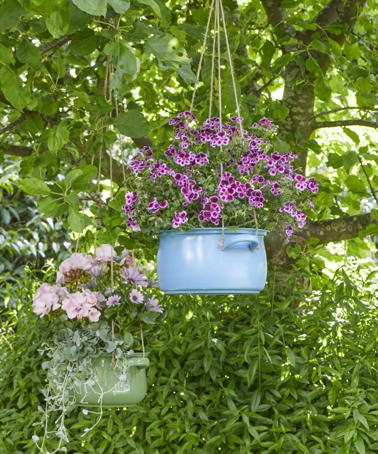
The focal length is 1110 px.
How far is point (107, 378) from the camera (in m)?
2.483
